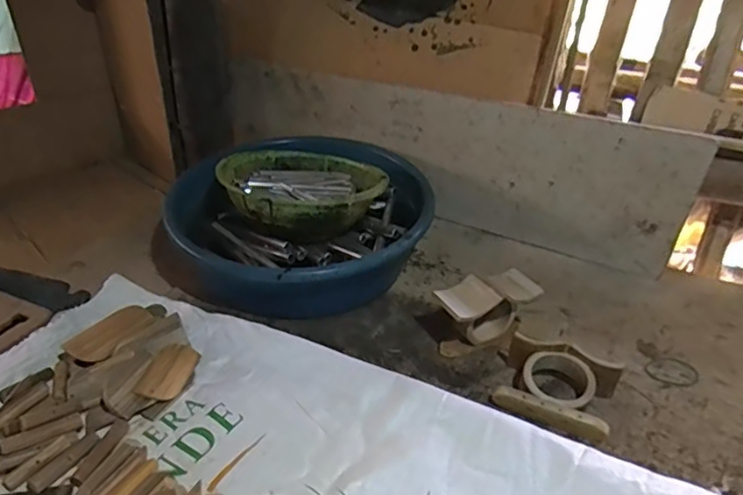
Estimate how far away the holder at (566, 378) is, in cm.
57.9
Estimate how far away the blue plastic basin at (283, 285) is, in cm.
78.7
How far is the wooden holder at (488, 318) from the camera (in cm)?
65.3
